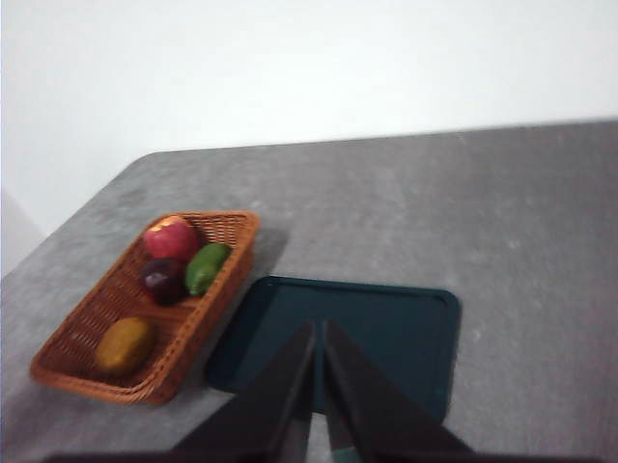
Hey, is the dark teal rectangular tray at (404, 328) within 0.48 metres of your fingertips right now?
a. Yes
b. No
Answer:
a
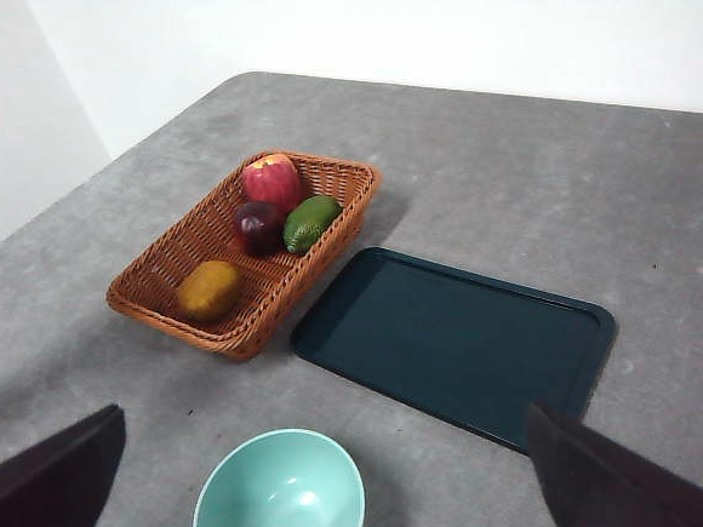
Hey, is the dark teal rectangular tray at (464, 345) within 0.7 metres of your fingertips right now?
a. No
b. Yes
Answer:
b
